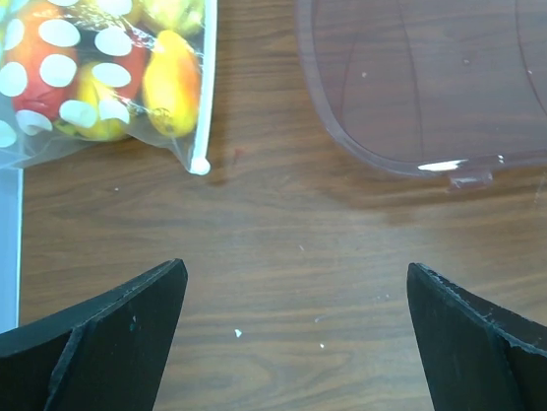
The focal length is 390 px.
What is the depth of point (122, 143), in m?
0.427
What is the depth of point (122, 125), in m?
0.344
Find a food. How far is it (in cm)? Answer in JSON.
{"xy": [175, 8], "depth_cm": 39.1}
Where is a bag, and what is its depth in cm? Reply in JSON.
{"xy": [105, 49], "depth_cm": 34.7}
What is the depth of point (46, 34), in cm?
32.9
